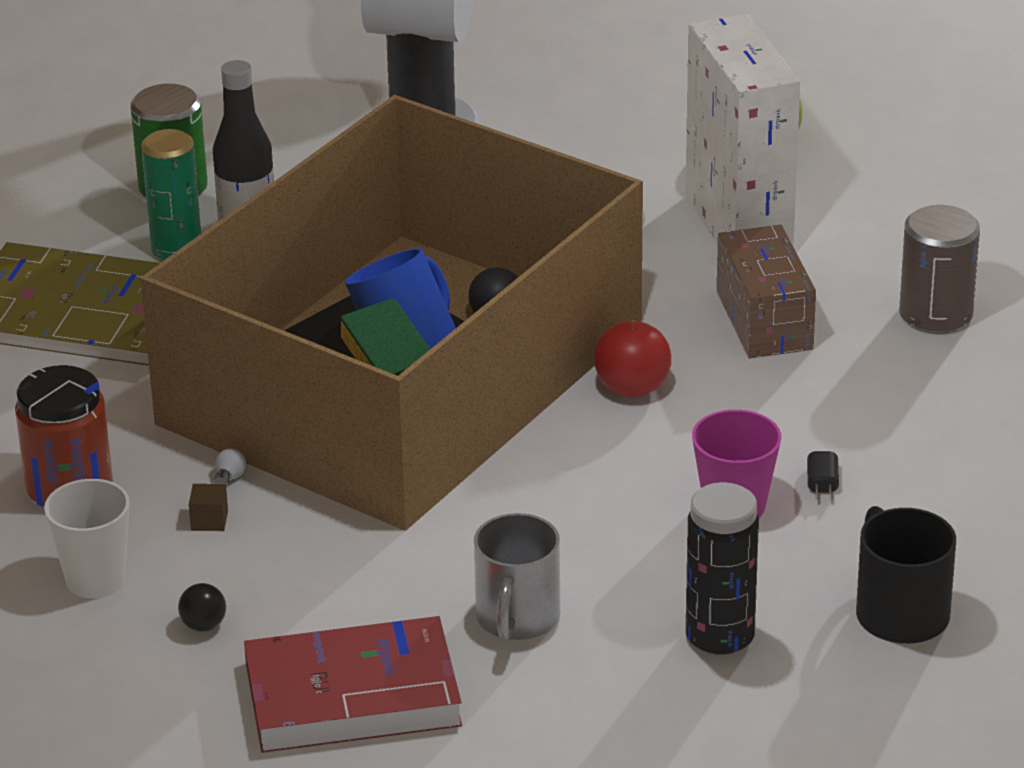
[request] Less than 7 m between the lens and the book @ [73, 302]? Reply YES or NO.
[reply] YES.
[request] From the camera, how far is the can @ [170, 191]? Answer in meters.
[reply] About 3.32 m.
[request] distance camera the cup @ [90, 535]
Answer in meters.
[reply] About 2.88 m.
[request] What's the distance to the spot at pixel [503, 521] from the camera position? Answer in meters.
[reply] About 2.89 m.
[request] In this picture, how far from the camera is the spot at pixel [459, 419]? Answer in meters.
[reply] About 3.02 m.
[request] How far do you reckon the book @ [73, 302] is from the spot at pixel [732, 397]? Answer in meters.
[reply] About 0.67 m.
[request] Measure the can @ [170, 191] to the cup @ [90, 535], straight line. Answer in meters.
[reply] About 0.55 m.
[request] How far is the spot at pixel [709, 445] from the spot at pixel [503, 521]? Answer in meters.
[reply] About 0.24 m.
